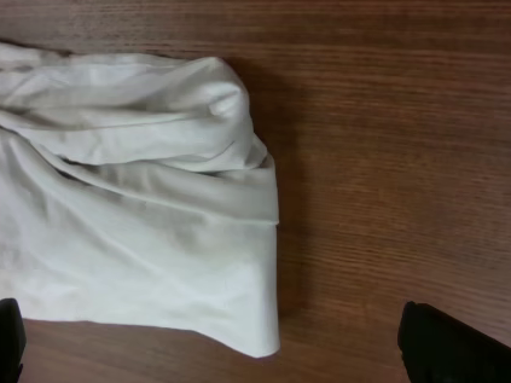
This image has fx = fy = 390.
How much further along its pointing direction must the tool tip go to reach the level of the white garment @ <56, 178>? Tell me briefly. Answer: About 5.5 in.
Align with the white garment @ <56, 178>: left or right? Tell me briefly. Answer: Going by the photo, left.
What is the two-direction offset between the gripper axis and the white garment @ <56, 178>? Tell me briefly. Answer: Shift 3.9 in to the left and 1.1 in down.
